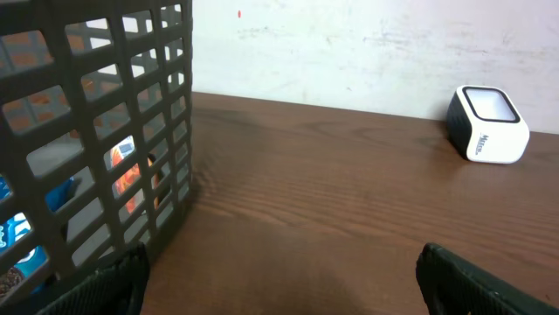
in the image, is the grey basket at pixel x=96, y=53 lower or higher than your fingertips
Higher
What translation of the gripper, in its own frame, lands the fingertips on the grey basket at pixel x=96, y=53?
Left 9.2 cm, up 5.7 cm, forward 7.9 cm
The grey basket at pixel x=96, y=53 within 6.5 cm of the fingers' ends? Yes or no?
No
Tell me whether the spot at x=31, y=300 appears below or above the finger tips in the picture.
Below
